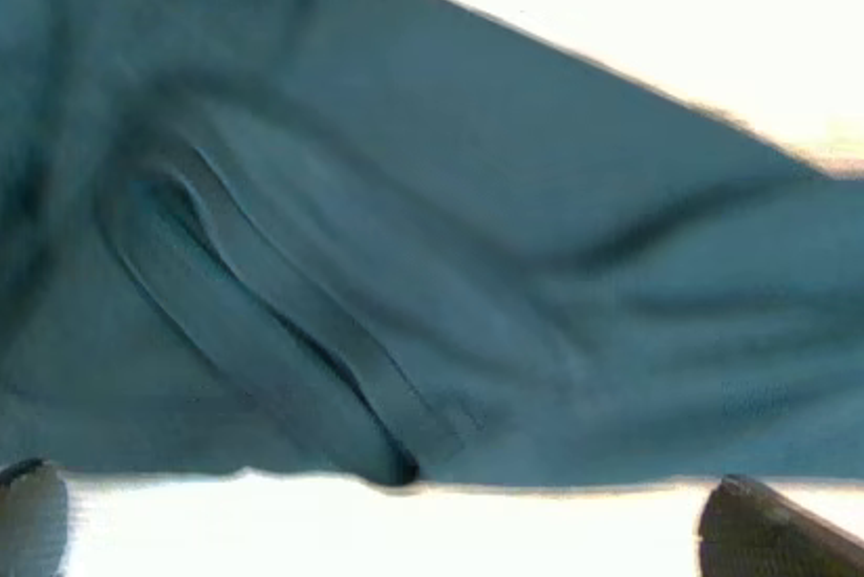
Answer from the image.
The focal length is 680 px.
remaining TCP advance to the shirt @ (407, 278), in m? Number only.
0.159
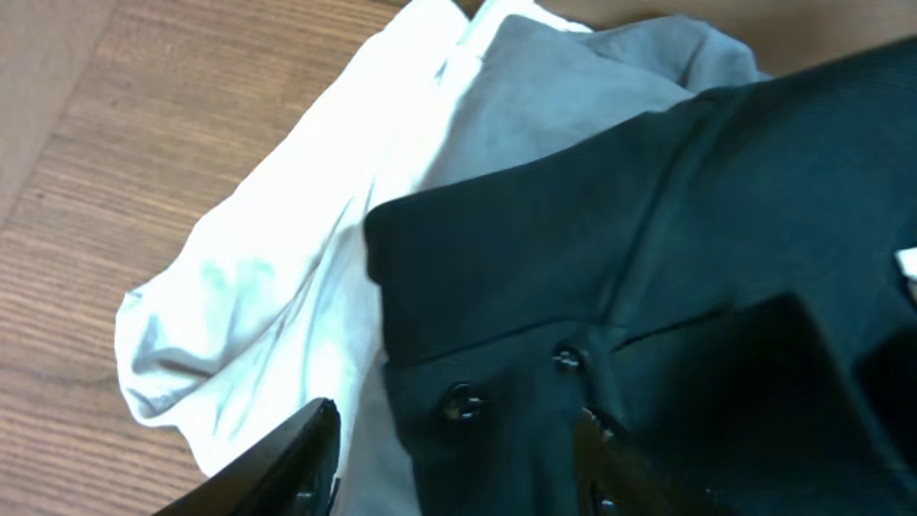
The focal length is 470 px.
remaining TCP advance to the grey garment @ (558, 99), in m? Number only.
0.136
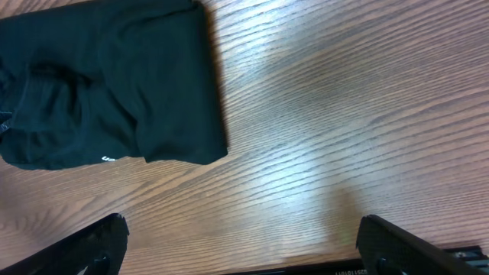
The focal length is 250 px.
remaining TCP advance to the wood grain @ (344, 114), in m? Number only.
0.175
